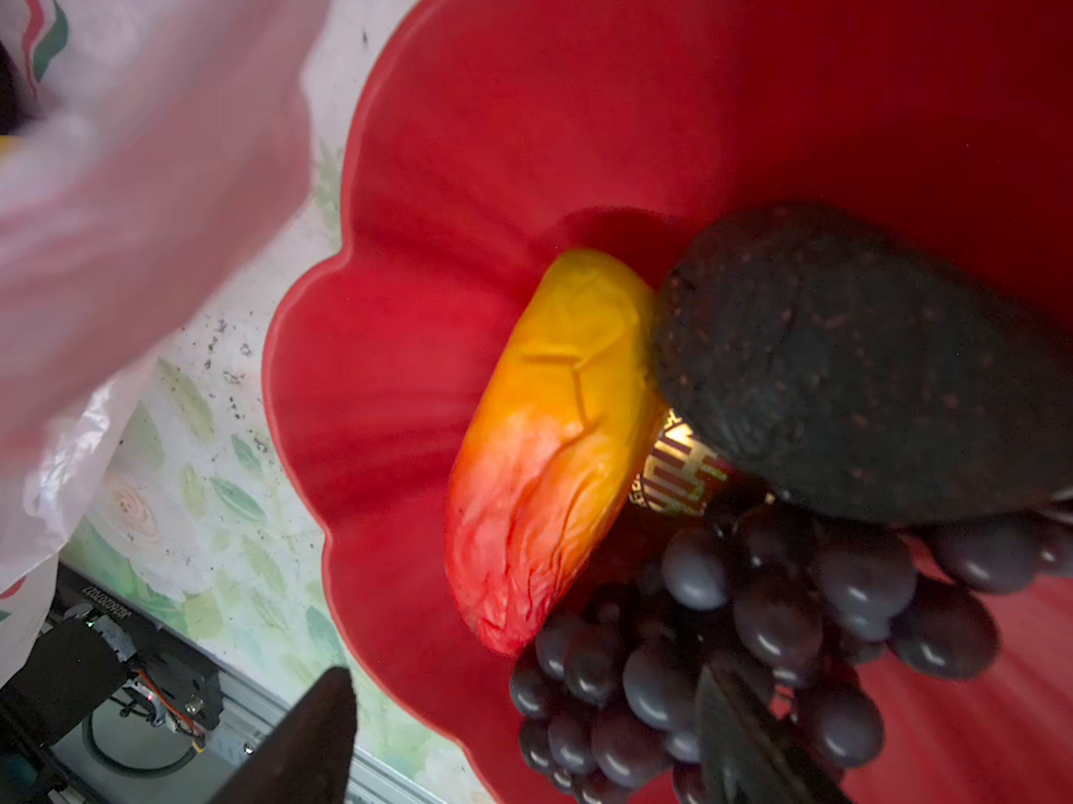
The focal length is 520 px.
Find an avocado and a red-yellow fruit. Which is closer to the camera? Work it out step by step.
Avocado: at (863, 369), depth: about 8.3 cm
Red-yellow fruit: at (554, 456), depth: about 12.7 cm
Comparison: 8.3 < 12.7
Closer to the camera: avocado
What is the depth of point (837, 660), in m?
0.137
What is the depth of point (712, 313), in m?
0.094
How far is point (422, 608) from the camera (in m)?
0.188
